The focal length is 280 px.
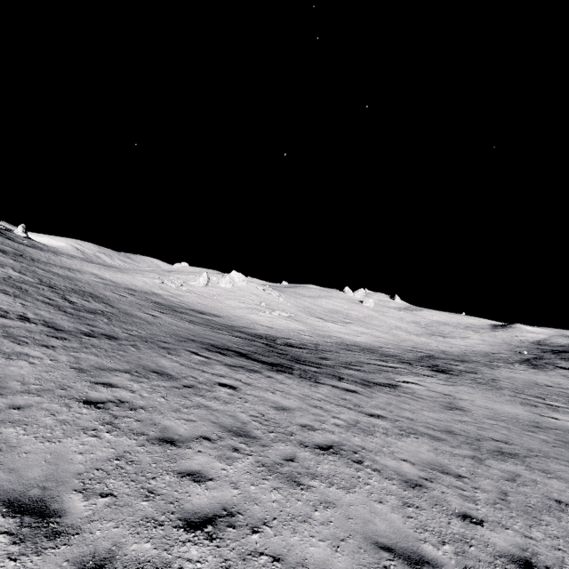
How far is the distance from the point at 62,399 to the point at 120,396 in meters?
1.22

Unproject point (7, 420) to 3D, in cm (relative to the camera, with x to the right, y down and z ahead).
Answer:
(-520, 256, 534)

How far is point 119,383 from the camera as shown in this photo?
8.02 m

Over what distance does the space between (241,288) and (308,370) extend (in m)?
35.4

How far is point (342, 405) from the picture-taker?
1127 centimetres

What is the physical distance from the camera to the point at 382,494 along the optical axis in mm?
6133

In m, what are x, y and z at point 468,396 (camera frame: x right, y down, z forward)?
(12.11, 7.36, 18.77)

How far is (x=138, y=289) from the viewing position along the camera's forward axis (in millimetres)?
32875

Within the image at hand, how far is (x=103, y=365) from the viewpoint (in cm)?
892

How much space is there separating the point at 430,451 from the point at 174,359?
9.60 metres

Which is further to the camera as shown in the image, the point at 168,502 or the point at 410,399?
the point at 410,399

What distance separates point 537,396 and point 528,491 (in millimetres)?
21218

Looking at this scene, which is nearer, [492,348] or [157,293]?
[157,293]

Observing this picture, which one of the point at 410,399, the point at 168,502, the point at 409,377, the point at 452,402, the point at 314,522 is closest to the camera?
the point at 168,502

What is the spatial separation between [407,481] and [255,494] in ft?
13.3

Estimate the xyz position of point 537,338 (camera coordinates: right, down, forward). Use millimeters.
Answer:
(68958, 14664, 77562)

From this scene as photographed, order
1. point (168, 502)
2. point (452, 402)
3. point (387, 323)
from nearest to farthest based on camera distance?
point (168, 502)
point (452, 402)
point (387, 323)

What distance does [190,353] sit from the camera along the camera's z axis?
42.1ft

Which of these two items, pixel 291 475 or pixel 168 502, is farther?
pixel 291 475

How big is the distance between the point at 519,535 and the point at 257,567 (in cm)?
580

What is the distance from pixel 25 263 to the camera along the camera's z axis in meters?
24.8

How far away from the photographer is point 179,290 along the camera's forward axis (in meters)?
40.0

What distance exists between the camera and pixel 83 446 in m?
5.22
